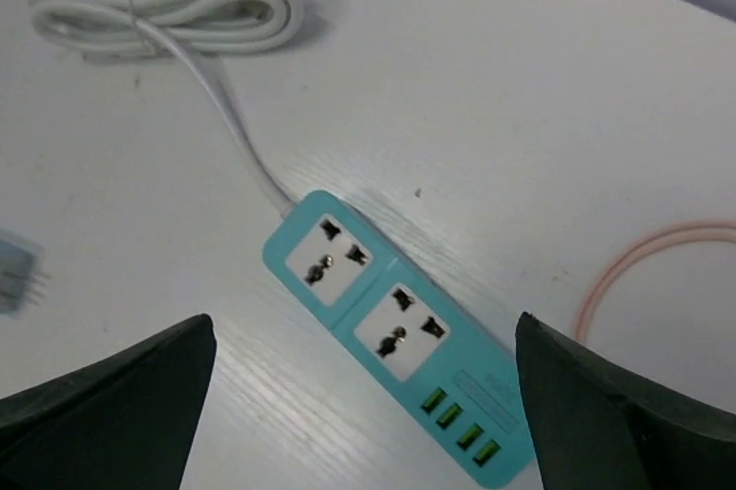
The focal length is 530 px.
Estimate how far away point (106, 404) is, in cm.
9.2
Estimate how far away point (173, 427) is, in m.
0.12
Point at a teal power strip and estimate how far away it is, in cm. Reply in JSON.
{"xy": [433, 358], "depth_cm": 22.9}
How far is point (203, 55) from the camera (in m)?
0.32
